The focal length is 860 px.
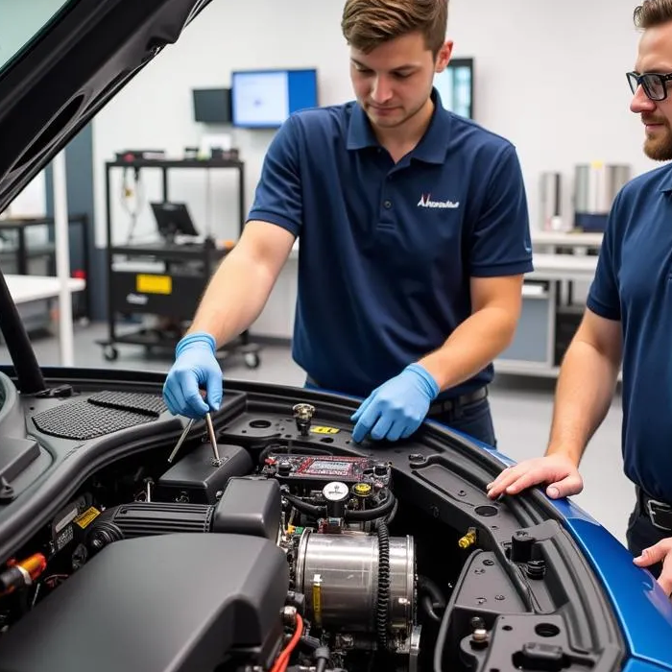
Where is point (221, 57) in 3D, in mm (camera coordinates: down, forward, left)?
(-2355, 7351, 970)

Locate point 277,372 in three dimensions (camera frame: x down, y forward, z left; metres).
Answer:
(0.27, 6.38, 0.43)

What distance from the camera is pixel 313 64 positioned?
706 cm

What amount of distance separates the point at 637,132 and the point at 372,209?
4773mm

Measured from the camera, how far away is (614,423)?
501 cm

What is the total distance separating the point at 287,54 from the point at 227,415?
234 inches

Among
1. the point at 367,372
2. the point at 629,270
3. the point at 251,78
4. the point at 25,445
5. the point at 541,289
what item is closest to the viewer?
the point at 25,445

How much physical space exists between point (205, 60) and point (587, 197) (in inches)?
135

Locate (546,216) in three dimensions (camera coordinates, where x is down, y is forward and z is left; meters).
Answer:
(-0.89, 6.46, -1.58)

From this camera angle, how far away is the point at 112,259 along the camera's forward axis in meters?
7.04

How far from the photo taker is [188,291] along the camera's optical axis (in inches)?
257

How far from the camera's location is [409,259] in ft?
6.68

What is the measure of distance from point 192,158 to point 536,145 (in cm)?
266

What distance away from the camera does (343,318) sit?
2118 millimetres

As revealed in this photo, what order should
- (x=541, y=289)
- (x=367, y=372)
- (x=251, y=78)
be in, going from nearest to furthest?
(x=367, y=372)
(x=541, y=289)
(x=251, y=78)

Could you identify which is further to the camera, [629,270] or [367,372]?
[367,372]

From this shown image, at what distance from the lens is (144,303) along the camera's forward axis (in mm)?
6689

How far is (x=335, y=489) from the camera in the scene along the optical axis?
1.39 metres

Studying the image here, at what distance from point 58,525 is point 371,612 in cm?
46

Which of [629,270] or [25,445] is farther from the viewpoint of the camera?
[629,270]

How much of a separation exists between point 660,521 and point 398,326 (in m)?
0.74

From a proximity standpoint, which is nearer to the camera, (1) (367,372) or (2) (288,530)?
(2) (288,530)

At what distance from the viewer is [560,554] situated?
46.8 inches
